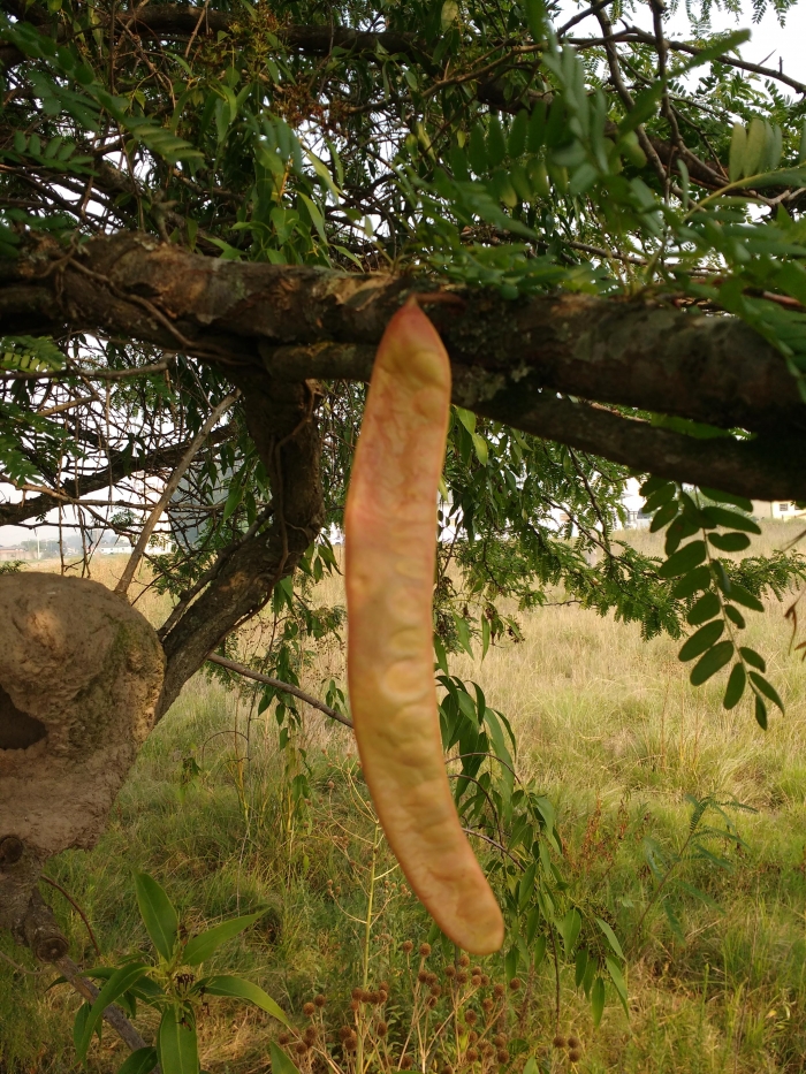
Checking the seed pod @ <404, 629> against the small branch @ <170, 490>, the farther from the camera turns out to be the small branch.
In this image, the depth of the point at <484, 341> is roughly 61 centimetres.
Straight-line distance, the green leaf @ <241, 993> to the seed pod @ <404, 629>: 39 centimetres.
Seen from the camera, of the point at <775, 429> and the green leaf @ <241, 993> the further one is the green leaf @ <241, 993>.
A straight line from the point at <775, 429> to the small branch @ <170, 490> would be 53 centimetres long.
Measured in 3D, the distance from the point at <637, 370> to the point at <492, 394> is 7 centimetres.
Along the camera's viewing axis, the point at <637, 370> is 57 centimetres out.
